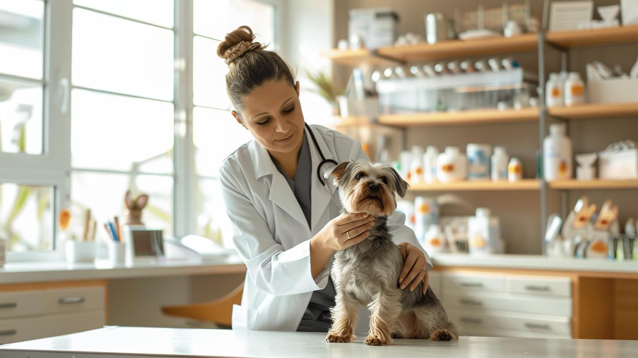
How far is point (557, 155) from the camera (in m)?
3.68
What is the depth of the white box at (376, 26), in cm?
431.2
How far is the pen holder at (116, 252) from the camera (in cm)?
310.4
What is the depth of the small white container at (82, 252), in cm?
308.0
